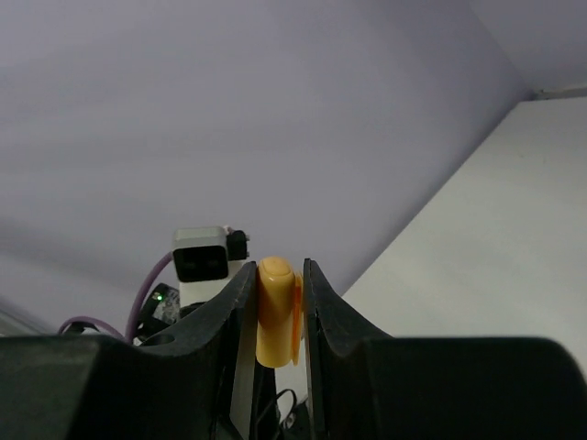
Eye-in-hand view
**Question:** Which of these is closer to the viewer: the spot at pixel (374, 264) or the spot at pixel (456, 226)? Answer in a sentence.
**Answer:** The spot at pixel (456, 226) is nearer the lens.

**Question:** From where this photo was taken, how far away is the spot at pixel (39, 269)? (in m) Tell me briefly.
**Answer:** Looks like 0.695 meters.

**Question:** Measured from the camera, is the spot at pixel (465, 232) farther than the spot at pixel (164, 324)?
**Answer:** Yes.

